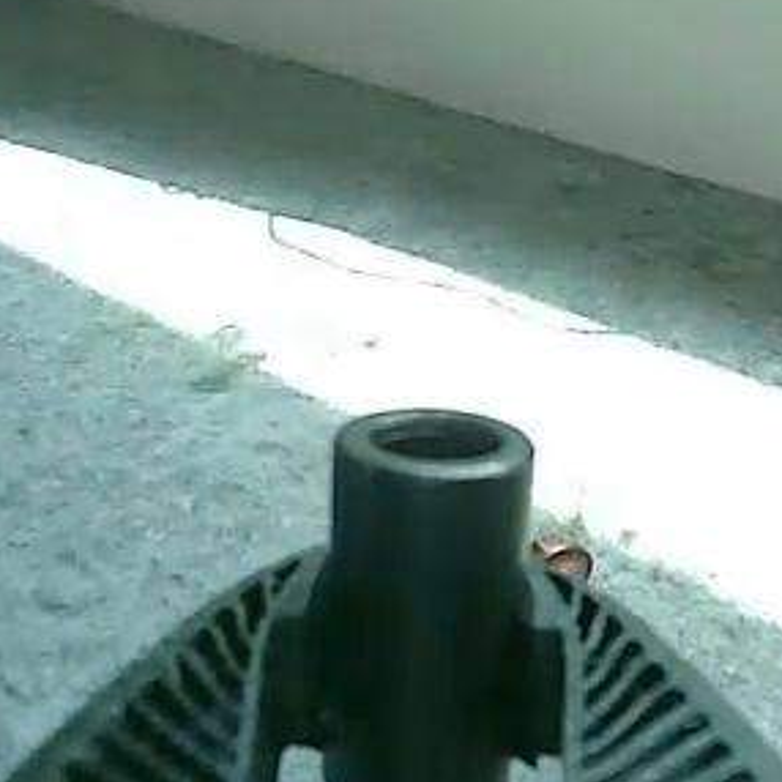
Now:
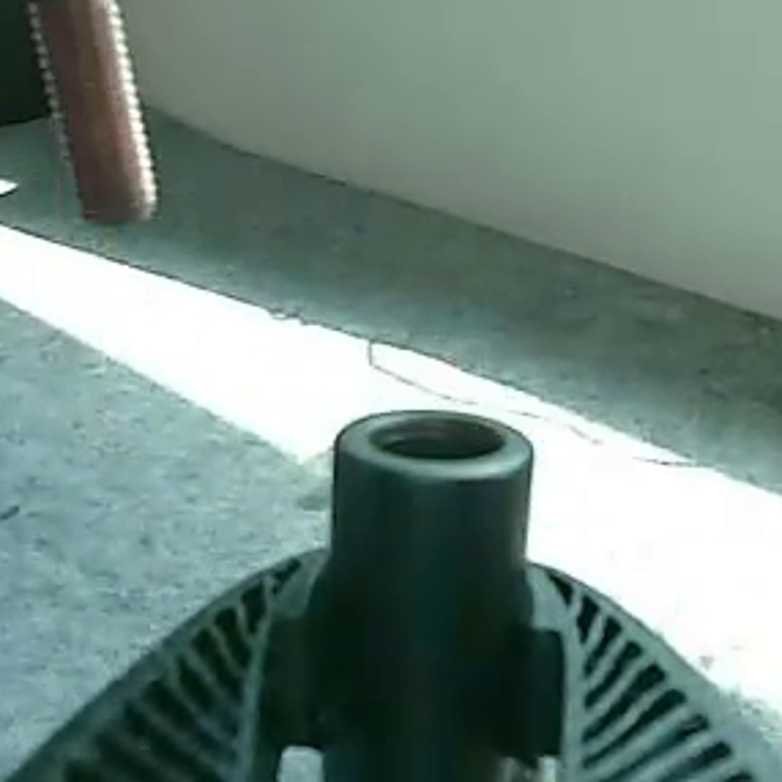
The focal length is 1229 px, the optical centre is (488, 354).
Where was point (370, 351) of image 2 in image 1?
[271, 224]
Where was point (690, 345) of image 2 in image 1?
[611, 210]
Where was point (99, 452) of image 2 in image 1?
out of view
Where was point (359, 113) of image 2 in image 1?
out of view
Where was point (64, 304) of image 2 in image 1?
out of view
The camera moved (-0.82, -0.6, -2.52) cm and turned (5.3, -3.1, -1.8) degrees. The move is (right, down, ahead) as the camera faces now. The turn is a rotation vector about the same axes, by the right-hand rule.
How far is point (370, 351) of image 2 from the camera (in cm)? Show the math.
Same point in image 1: (271, 224)
Lens distortion: small
Corrected for the turn = (271, 224) rotated by (-5.3, 3.1, 1.8) degrees = (342, 333)
Shift in x = 342 - 370 = -28 px
Pixels from centre = 342 - 488 = -146 px
Depth = (focal length * move right - pixels from centre * move ahead) / shift = (1229 * (-0.82) - (-146) * (-2.52)) / (-28) = (-1007.78 - 367.92) / (-28) = -1375.7 / (-28) = 49.1 cm
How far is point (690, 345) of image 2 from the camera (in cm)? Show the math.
Same point in image 1: (611, 210)
Lens distortion: small
Corrected for the turn = (611, 210) rotated by (-5.3, 3.1, 1.8) degrees = (680, 329)
Shift in y = 329 - 345 = -16 px
Pixels from centre = 329 - 354 = -25 px
Depth = (focal length * move down - pixels from centre * move ahead) / shift = (1229 * (-0.6) - (-25) * (-2.52)) / (-16) = (-737.4 - 63) / (-16) = -800.4 / (-16) = 50.0 cm
